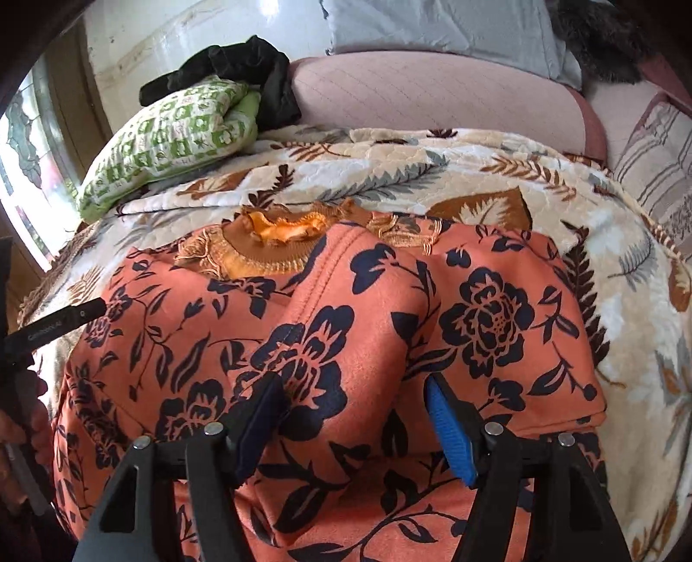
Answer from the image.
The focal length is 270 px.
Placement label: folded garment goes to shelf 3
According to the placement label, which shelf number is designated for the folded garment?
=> Shelf 3
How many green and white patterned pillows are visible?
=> One pillow.
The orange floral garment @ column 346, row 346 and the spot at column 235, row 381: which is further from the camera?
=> The spot at column 235, row 381.
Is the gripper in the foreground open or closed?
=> The gripper is open.
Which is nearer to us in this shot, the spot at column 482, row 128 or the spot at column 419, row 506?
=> The spot at column 419, row 506.
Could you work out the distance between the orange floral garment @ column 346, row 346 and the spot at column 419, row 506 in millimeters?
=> 96 millimetres.
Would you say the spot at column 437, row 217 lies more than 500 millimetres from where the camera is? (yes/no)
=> No.
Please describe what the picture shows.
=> An orange garment with a dark floral print lies on a cream blanket patterned with leaves, with black and blue gripper jaws in the foreground and cushions behind.
